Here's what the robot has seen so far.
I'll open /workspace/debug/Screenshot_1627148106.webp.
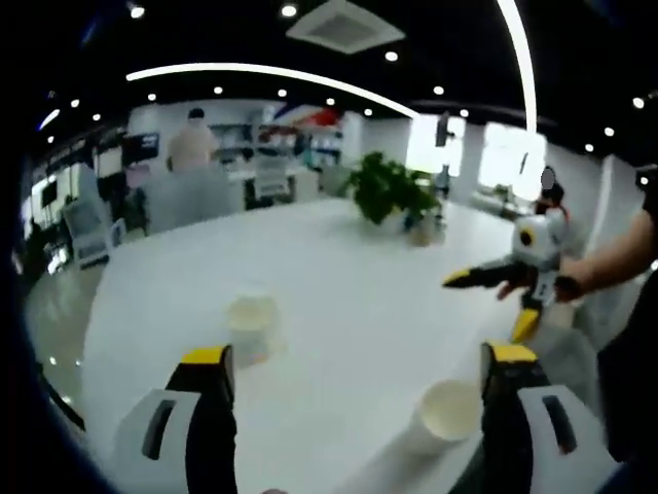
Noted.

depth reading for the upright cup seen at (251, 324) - 28 cm.
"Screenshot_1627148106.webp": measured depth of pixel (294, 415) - 23 cm.
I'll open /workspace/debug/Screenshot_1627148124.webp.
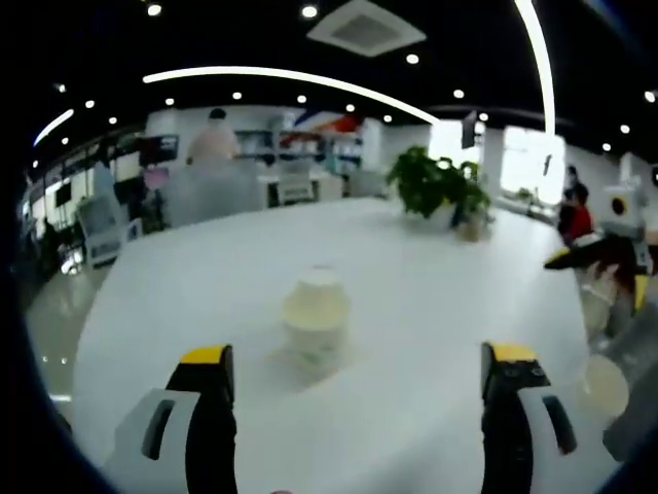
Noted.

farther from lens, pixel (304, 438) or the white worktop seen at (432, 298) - The white worktop seen at (432, 298).
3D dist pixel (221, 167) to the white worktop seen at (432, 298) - 95 cm.
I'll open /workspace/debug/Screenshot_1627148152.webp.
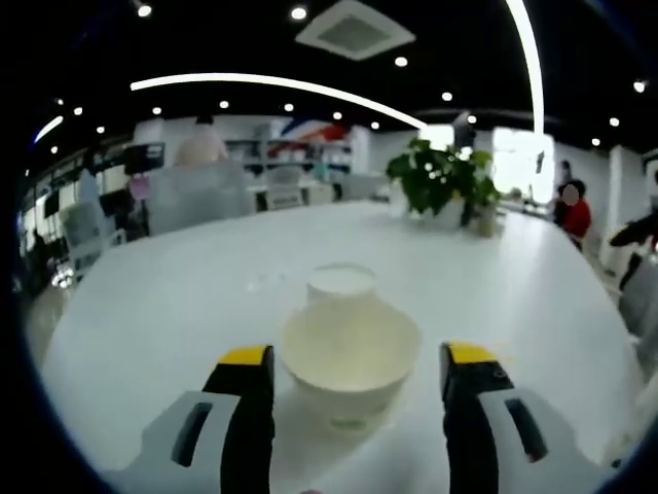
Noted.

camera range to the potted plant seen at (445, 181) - 58 cm.
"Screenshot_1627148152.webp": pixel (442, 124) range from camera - 453 cm.
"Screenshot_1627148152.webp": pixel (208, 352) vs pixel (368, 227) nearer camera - Pixel (208, 352).
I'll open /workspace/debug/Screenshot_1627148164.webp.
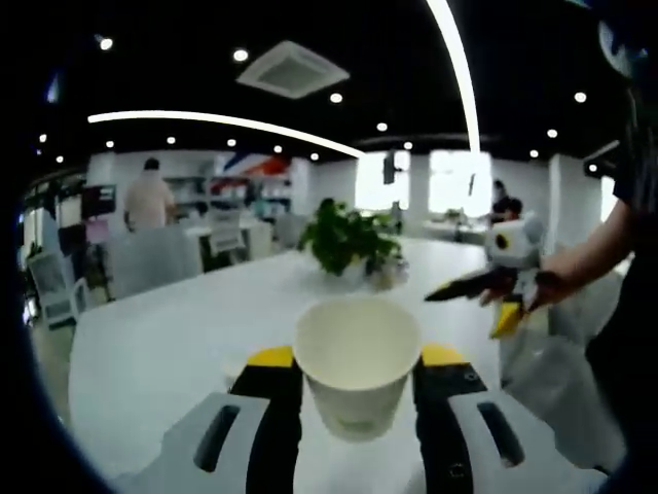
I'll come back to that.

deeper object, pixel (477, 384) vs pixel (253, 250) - Pixel (253, 250).
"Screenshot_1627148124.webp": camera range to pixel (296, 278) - 42 cm.
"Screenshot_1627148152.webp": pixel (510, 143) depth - 357 cm.
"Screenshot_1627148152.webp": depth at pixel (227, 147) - 375 cm.
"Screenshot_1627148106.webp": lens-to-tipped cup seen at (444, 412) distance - 16 cm.
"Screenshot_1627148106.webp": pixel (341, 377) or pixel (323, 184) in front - Pixel (341, 377).
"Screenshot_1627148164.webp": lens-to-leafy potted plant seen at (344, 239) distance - 73 cm.
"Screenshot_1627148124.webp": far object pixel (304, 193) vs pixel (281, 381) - Pixel (304, 193).
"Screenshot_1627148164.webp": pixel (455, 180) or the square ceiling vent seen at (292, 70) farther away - Pixel (455, 180).
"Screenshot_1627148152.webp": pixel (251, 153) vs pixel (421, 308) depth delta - 385 cm.
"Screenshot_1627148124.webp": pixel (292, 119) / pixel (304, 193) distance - 300 cm.
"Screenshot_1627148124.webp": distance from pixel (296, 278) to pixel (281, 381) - 23 cm.
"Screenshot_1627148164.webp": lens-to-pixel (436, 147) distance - 475 cm.
